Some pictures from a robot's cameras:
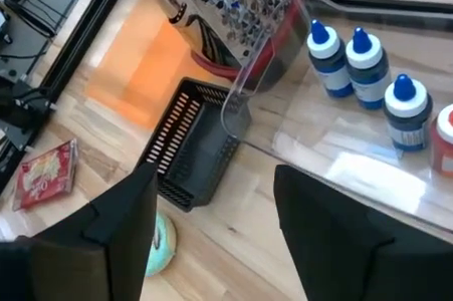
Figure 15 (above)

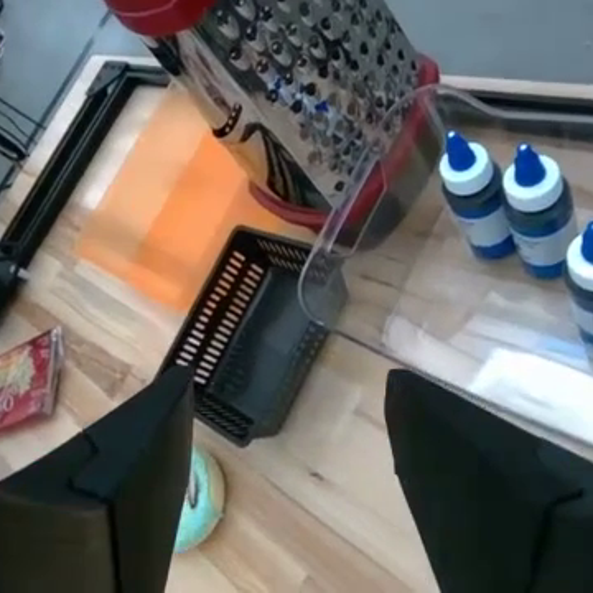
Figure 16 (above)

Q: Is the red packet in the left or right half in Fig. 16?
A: left
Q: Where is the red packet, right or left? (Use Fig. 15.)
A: left
